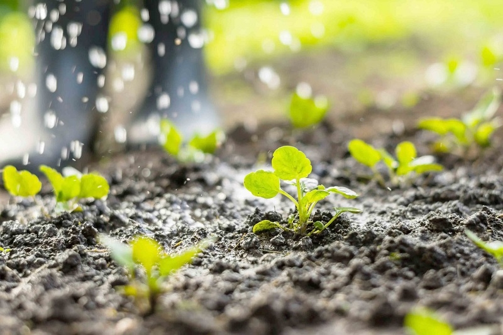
[INFO] the young plant sprout at [304, 186] breadth: 2.9 inches
[INFO] the broad green leaf at [182, 258] tip-to-tip length: 1.7 inches
[INFO] foreground pick, the young plant sprout at [304, 186] vs the broad green leaf at [182, 258]: the broad green leaf
